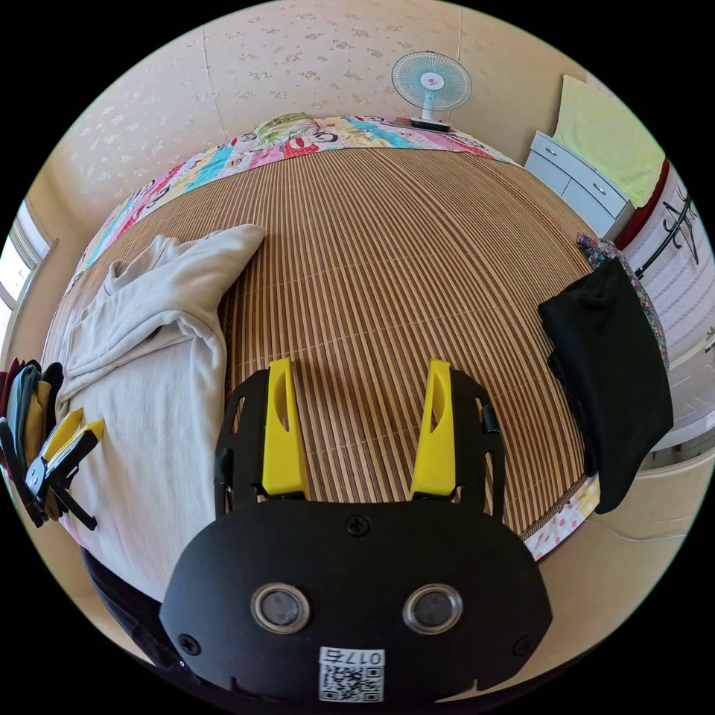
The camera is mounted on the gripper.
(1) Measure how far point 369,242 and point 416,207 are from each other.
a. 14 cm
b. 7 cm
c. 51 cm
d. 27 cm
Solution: a. 14 cm
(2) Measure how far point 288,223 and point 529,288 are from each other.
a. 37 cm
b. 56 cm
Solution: a. 37 cm
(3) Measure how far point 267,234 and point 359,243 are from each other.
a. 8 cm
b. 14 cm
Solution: b. 14 cm
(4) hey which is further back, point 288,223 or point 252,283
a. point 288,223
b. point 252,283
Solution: a. point 288,223
